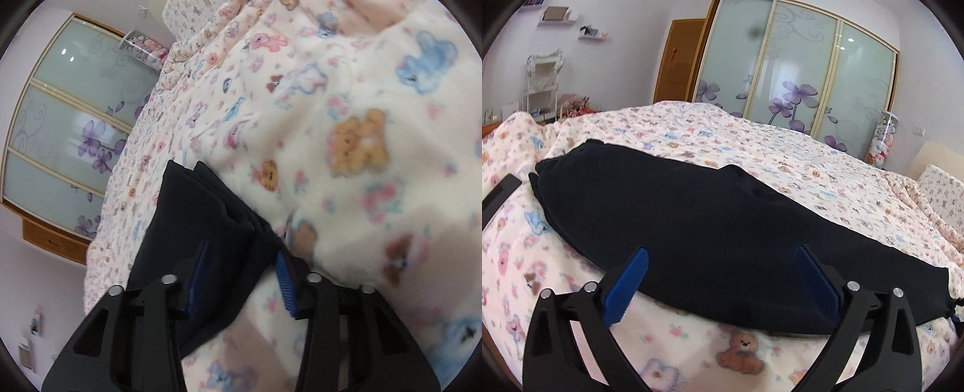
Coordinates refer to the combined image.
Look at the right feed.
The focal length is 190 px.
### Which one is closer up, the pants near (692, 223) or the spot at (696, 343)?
spot at (696, 343)

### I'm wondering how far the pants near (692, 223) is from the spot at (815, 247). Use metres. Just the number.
0.157

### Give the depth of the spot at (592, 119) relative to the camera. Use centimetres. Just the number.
43.5

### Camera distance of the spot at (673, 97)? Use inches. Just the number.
96.3

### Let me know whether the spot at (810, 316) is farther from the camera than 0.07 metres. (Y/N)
Y

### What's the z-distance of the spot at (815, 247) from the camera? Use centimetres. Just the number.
21.0

